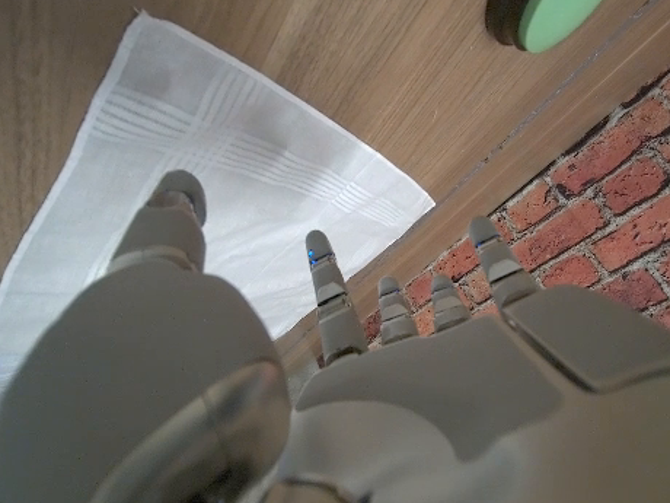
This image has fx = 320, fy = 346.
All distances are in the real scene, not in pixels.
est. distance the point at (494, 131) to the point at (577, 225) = 337 millimetres
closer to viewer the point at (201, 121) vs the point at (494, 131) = The point at (201, 121)
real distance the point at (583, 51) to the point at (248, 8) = 362 millimetres
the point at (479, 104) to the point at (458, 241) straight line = 453 millimetres
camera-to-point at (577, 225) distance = 580 millimetres
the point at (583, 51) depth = 333 millimetres
